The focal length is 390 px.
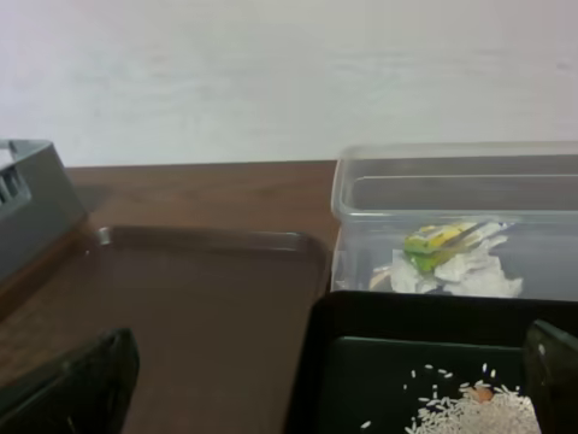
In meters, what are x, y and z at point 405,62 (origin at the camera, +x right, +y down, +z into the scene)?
(0.162, -0.215, 0.528)

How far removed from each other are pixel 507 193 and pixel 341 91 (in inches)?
11.29

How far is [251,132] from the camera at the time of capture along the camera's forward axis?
614 millimetres

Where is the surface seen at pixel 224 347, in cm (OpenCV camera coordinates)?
(-5.0, 10.4, 31.5)

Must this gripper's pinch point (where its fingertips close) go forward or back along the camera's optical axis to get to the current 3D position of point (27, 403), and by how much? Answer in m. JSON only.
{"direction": "back", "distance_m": 0.025}

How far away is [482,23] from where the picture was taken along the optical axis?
48.9 cm

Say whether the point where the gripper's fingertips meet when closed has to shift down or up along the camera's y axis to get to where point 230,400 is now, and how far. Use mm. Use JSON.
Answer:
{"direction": "down", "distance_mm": 92}

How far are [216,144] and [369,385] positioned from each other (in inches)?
18.34

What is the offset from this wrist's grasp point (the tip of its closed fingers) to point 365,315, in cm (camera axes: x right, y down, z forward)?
(5.2, 4.1, 20.3)

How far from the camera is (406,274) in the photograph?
1.094 feet

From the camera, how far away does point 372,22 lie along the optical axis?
51.0 centimetres

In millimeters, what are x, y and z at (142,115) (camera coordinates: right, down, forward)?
(-227, -159, 629)

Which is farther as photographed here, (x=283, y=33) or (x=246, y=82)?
(x=246, y=82)

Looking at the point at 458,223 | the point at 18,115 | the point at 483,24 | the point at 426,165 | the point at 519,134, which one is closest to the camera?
the point at 458,223

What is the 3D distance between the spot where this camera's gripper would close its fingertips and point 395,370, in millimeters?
209

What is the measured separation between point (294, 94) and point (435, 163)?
0.279 m

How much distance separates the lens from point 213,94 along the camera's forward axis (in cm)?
59.4

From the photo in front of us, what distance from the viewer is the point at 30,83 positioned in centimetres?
63.0

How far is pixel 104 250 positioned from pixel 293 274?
22.3cm

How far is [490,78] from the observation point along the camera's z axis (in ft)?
1.707

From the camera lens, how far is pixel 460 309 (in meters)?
0.277

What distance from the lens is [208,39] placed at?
0.555 m

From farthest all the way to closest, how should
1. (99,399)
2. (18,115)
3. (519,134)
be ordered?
(18,115) > (519,134) > (99,399)

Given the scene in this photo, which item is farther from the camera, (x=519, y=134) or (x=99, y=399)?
(x=519, y=134)

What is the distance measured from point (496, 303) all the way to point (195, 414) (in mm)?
223

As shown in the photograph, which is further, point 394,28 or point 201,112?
point 201,112

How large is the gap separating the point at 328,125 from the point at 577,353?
54.6 cm
